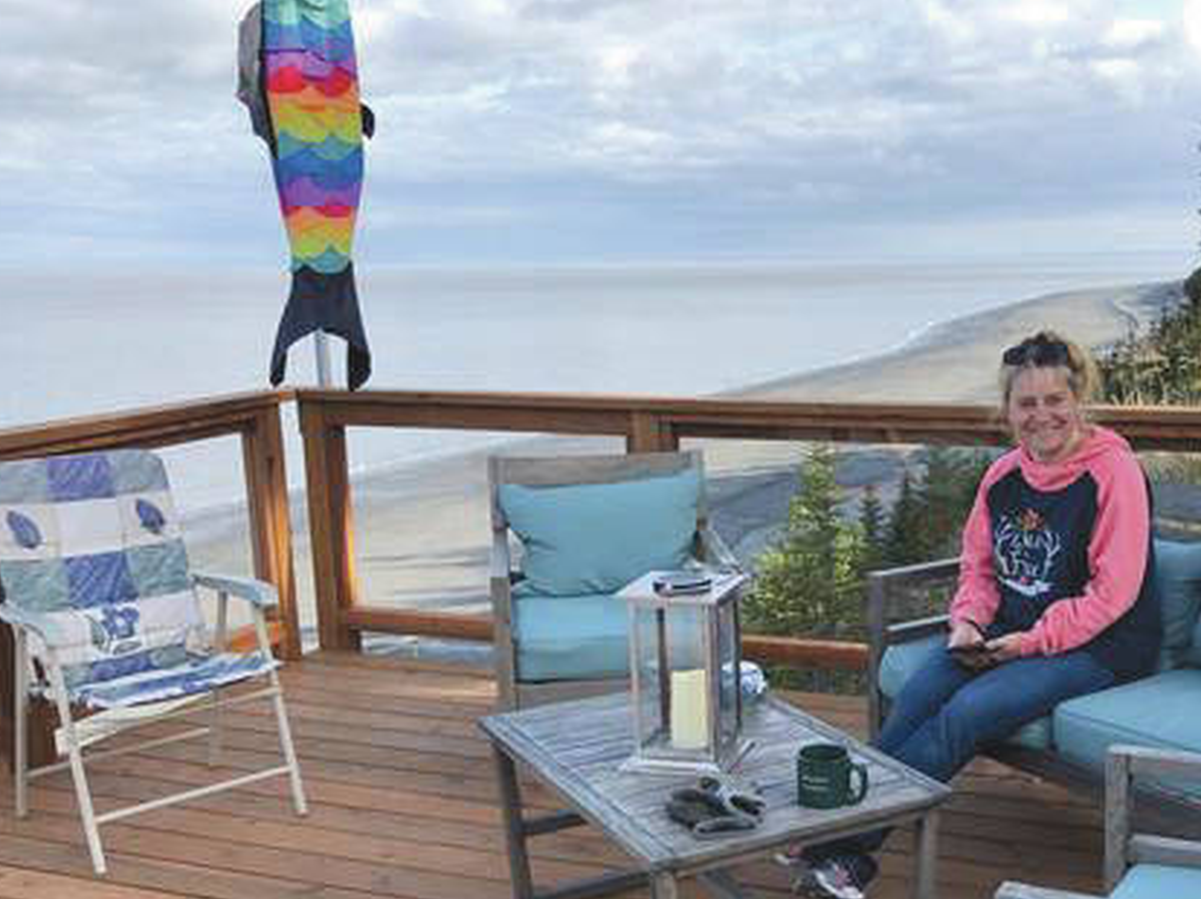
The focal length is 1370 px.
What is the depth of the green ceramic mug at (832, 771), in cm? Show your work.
Endpoints: (796, 776), (869, 776)
Real size ≈ 13.3 cm
Apparent size = 869 − 796 = 73 px
Depth = focal length × real size / apparent size = 1370 × 13.3 / 73 = 249.6 cm
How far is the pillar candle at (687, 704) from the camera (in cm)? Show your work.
Endpoints: (687, 669), (691, 750)
Real size ≈ 16.1 cm
Apparent size = √((691 − 687)² + (750 − 669)²) = 81 px
Depth = focal length × real size / apparent size = 1370 × 16.1 / 81 = 272.3 cm
